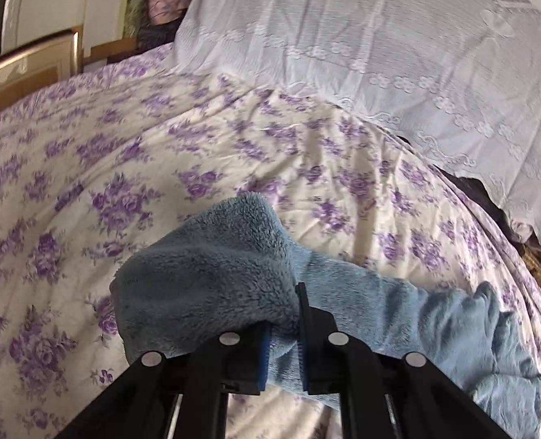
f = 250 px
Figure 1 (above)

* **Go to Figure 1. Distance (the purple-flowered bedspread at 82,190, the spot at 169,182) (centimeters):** 10.2
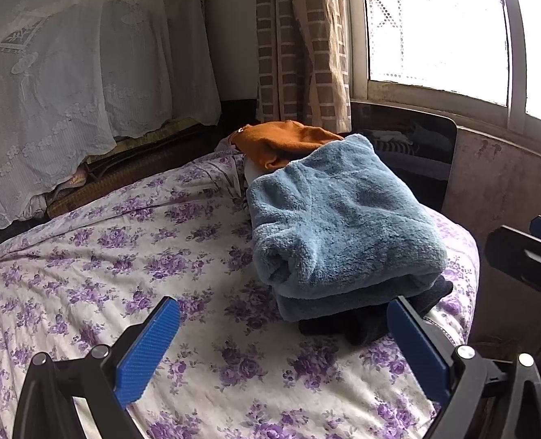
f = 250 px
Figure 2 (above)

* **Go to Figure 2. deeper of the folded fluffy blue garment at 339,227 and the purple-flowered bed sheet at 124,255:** purple-flowered bed sheet
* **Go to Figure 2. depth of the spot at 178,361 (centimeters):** 21.7
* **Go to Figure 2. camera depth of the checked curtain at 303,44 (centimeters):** 55.2
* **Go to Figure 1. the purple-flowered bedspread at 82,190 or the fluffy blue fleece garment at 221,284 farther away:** purple-flowered bedspread
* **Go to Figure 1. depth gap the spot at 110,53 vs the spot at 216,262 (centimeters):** 71.6
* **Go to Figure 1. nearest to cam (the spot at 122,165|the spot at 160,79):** spot at 122,165
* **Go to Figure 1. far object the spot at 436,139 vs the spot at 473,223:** spot at 436,139
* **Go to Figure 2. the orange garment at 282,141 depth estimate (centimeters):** 35.6
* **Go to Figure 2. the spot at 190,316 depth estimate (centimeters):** 26.7
